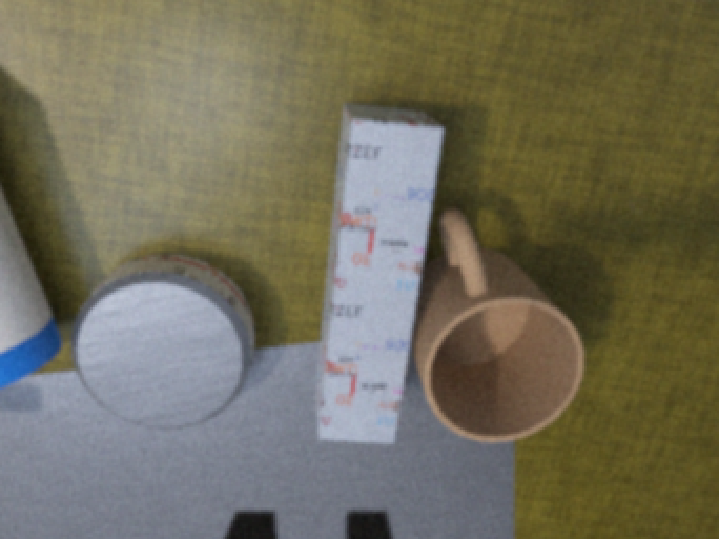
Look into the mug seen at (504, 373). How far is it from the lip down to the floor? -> approx. 7.0 cm
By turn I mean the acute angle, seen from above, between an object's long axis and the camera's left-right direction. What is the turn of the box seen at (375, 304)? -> approx. 84°
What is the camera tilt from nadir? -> approx. 20°
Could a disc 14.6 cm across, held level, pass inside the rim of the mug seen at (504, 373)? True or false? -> false
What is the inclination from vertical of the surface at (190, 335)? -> approx. 90°
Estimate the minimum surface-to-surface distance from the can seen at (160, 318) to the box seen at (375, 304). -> approx. 3.5 cm
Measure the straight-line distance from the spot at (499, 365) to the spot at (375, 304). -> approx. 10.2 cm
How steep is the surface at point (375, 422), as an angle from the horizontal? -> approx. 0°
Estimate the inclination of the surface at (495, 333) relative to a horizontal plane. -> approx. 0°
